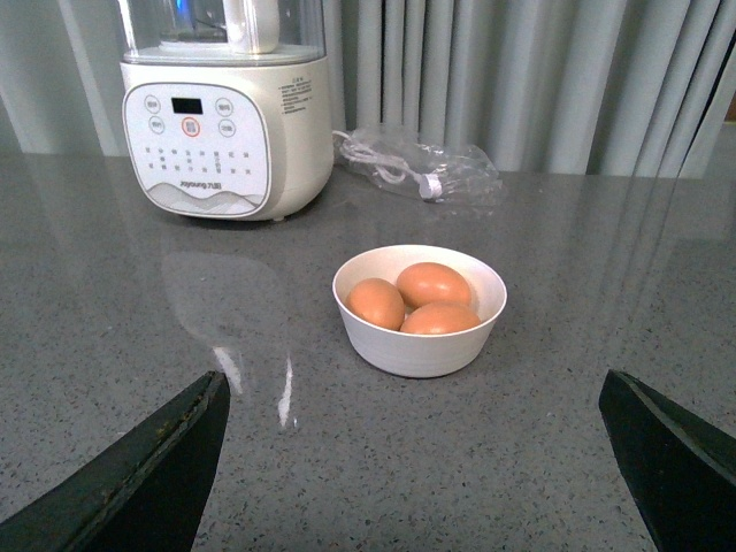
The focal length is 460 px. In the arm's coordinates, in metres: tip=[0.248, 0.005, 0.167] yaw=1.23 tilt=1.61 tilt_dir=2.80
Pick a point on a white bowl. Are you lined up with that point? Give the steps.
White bowl: pixel (420, 345)
Where the gripper would land if lowered straight down: below the image
Gap right in the image ≈ 0.021 m
Gap up in the image ≈ 0.145 m
Image right, in the arm's axes = (cos(yaw), sin(yaw)) = (cos(1.23), sin(1.23)) = (0.334, 0.942)
Image up, in the arm's axes = (-sin(yaw), cos(yaw)) = (-0.942, 0.334)
Move = gap right × image right + gap up × image up = 0.021 × (0.334, 0.942) + 0.145 × (-0.942, 0.334) = (-0.130, 0.068) m
Target = tip + move = (0.248, 0.005) + (-0.130, 0.068) = (0.118, 0.073) m
Length of the move = √((-0.130)² + 0.068²) = 0.147 m
Lined up (within 0.02 m)? 0.147 ≥ 0.02, so no
